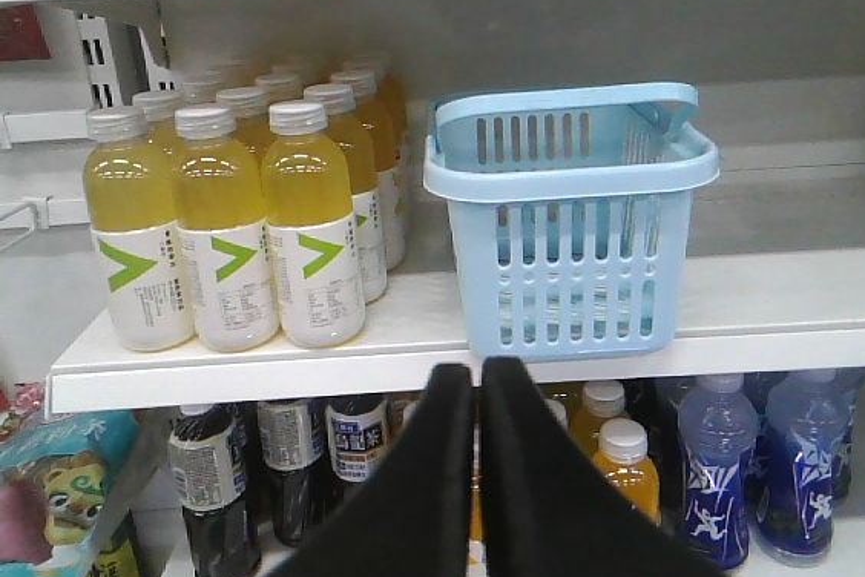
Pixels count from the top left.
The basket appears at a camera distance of 47 cm.
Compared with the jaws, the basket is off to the right.
